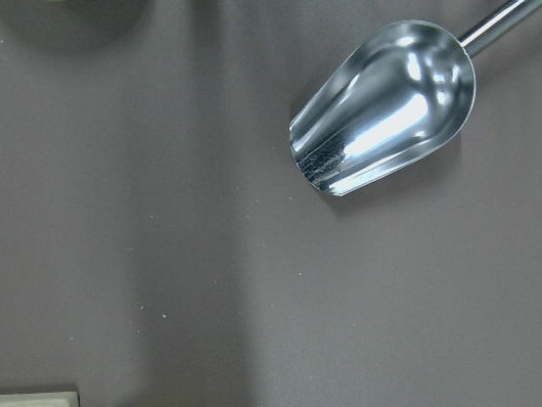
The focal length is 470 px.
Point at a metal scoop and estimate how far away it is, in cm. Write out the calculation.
Pixel: (386, 107)
Edges: (380, 31), (459, 131)
Span in pixels = √((459 − 380)² + (131 − 31)²) = 127 px
True span ≈ 9.6 cm
Distance = focal length × true span ÷ span in pixels = 470 × 9.6 ÷ 127 = 35.5 cm
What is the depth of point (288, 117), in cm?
38.9
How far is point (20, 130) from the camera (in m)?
0.388
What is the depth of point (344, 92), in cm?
36.1
